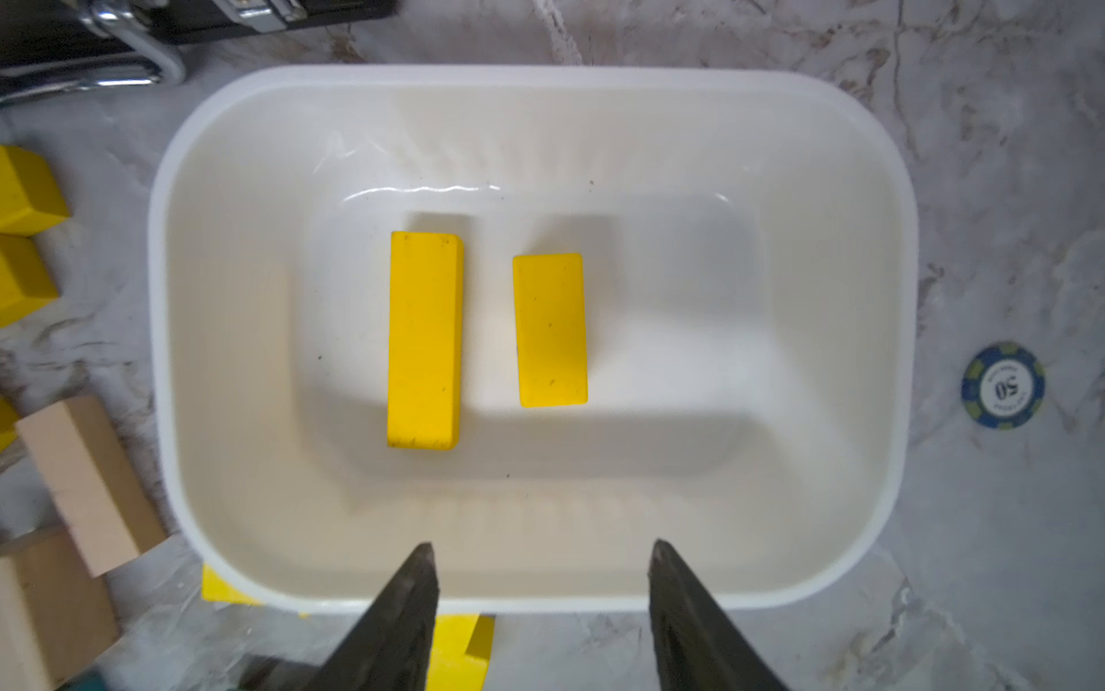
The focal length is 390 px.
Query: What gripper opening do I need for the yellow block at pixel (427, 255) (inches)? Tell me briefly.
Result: Close to 1.2 in.
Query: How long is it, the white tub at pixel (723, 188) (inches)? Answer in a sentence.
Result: It's about 9.5 in long.
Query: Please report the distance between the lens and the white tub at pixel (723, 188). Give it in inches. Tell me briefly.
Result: Close to 6.9 in.
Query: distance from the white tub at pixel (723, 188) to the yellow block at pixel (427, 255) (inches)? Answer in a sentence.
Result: They're about 5.3 in apart.
